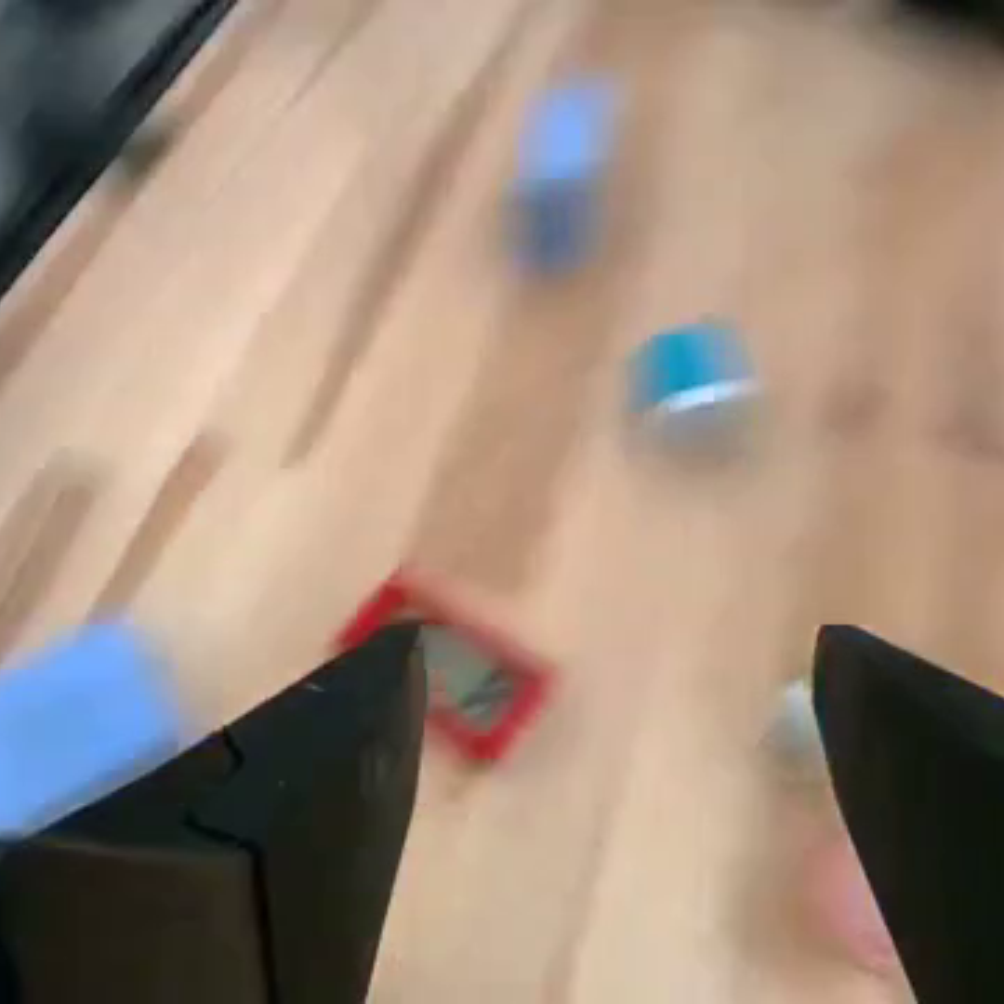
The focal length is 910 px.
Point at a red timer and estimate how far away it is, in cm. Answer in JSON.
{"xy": [489, 679], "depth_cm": 27.9}
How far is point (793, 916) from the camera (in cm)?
26.3
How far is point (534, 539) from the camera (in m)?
0.316
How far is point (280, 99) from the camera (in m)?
0.416
